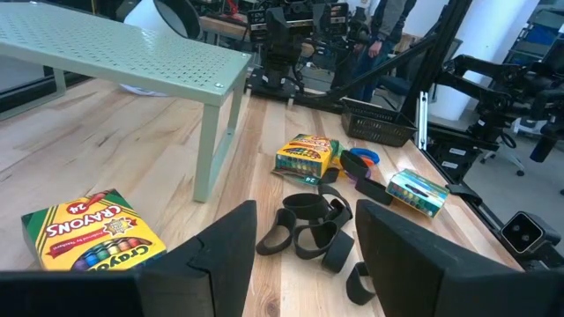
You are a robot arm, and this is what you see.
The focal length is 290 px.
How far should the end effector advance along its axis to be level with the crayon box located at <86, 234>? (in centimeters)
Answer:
Looks like 9.6 cm.
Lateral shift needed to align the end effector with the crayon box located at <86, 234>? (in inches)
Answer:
Estimate: 6.6 in to the left.
